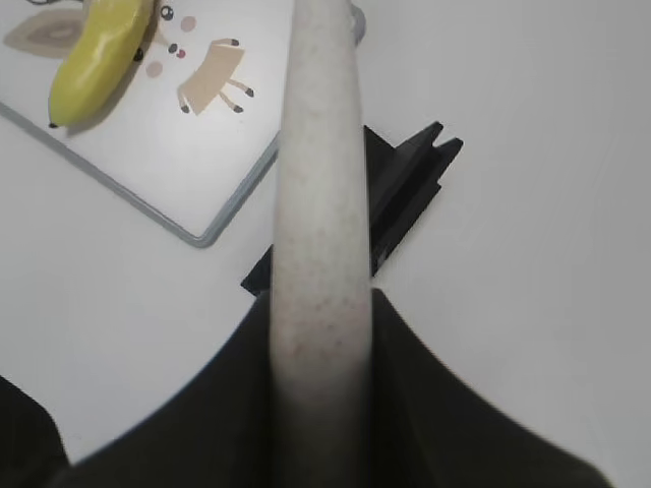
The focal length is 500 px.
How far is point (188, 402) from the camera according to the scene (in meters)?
0.075

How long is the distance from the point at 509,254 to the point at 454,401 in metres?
0.354

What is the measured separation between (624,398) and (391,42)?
347mm

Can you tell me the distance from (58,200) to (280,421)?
1.166 ft

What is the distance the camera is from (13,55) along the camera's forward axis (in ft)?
1.213

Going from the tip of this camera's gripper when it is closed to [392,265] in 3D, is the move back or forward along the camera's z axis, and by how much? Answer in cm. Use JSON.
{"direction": "forward", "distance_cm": 27.7}

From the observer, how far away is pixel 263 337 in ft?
0.309

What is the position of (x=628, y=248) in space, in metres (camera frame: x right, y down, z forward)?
(0.245, 0.019, 0.410)

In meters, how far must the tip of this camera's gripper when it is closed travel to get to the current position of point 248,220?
0.276

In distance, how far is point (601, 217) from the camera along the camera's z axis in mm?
408

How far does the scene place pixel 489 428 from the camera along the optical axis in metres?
0.066

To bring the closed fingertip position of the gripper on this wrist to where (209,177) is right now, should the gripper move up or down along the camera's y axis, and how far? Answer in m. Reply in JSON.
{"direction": "up", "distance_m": 0.062}

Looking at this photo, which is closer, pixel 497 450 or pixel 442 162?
pixel 497 450

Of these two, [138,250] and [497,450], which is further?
[138,250]

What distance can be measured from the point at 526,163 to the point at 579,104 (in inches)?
2.50

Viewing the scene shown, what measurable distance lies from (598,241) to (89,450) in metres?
0.434

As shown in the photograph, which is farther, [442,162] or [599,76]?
[599,76]

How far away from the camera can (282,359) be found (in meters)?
0.084

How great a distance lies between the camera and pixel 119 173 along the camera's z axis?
1.237 ft

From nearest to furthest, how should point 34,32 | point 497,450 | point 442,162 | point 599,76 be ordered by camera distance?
point 497,450
point 442,162
point 34,32
point 599,76

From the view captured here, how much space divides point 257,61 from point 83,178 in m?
0.158

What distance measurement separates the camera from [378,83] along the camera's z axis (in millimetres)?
392

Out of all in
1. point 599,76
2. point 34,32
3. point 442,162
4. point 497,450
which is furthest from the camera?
point 599,76

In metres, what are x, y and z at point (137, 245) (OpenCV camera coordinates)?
(-0.145, 0.016, 0.383)

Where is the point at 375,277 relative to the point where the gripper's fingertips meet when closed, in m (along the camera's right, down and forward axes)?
(0.039, 0.016, 0.274)

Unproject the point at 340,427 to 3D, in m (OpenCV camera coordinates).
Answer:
(0.002, 0.033, 0.082)

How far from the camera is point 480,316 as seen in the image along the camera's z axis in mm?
404
